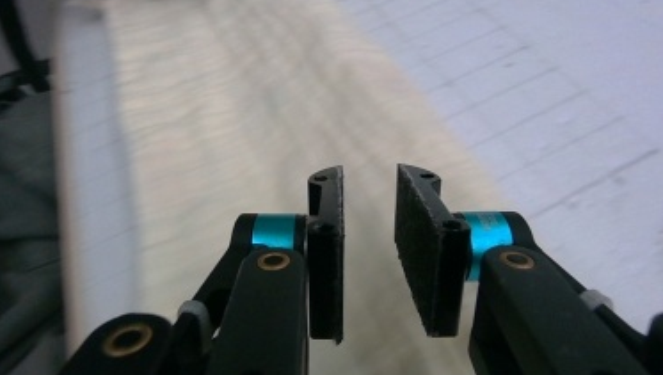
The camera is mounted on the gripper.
Along the camera's viewing axis, the blurred cloth at (247,86) is 0.213 m out.
Taking depth into account, the blurred cloth at (247,86) and the surface at (381,114) are 0.077 m apart.
Between the surface at (224,281) and the surface at (607,23), the lens is nearest to the surface at (224,281).
